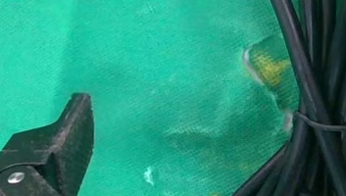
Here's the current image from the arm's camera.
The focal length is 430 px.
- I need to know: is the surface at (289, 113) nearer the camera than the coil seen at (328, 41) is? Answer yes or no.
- no
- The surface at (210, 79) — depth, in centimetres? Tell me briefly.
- Along the camera's viewing axis, the surface at (210, 79) is 16.5 cm out.
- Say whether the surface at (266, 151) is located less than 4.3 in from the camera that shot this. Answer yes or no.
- no
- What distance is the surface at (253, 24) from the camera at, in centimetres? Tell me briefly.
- The range from the camera to the surface at (253, 24) is 15.5 cm.
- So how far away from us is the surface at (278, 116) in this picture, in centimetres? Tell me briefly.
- The range from the camera to the surface at (278, 116) is 15.7 cm.
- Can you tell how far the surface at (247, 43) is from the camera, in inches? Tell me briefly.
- Seen from the camera, the surface at (247, 43) lies at a depth of 6.2 in.
